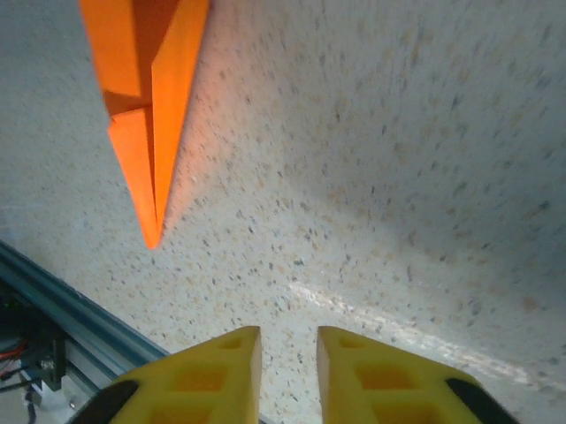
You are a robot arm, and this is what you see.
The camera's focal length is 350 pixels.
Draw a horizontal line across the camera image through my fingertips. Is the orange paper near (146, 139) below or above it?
above

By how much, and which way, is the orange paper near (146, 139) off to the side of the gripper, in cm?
left by 8.6

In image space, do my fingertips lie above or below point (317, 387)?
above

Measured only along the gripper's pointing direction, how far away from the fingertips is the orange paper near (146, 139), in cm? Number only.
13.9

